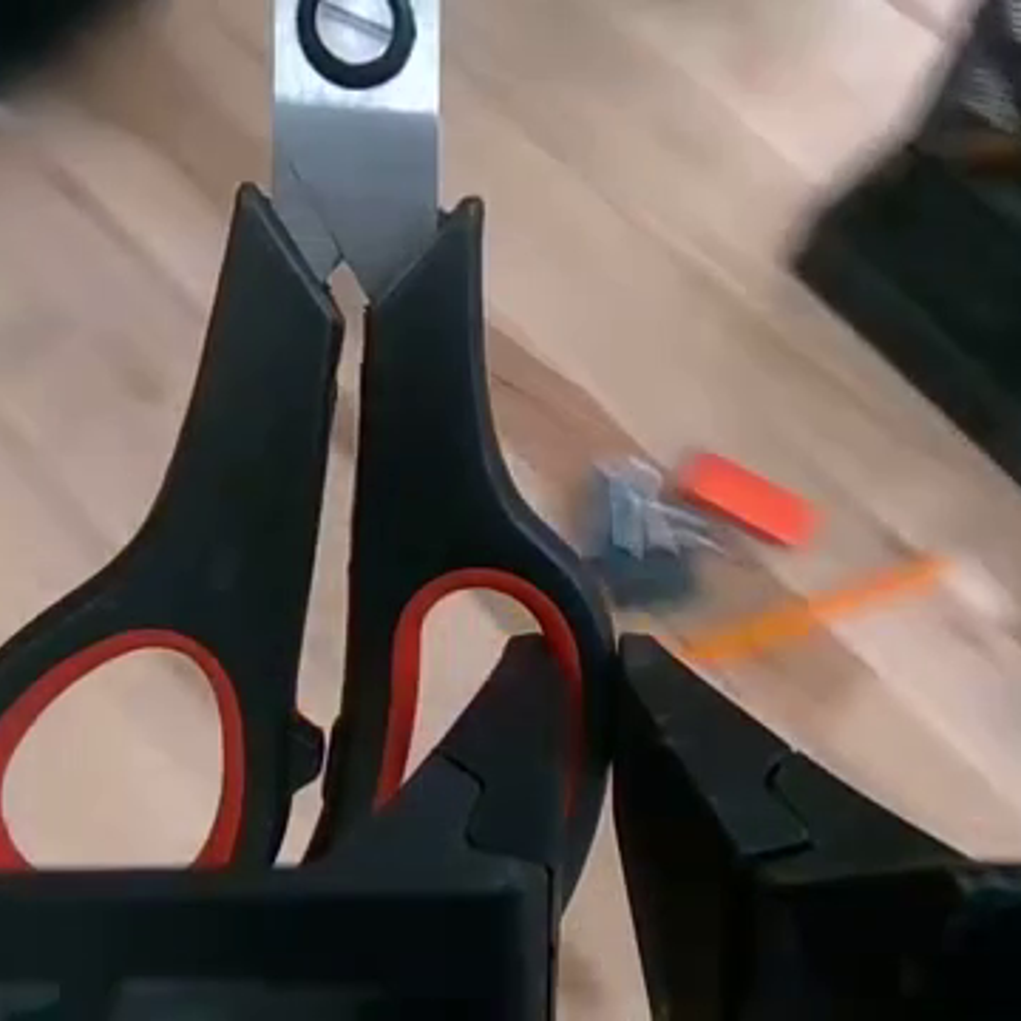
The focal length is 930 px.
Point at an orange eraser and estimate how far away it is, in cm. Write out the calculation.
Pixel: (721, 483)
Opposite edges: (682, 466), (811, 531)
Apparent size = sqrt((811 - 682)^2 + (531 - 466)^2) = 144 px
Physical size ≈ 5.3 cm
Depth = focal length * physical size / apparent size = 930 * 5.3 / 144 = 34.2 cm
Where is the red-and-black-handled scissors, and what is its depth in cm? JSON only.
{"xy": [197, 594], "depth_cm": 9.8}
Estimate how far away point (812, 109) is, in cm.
39.7
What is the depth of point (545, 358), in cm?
37.5
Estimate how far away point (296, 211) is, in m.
0.099
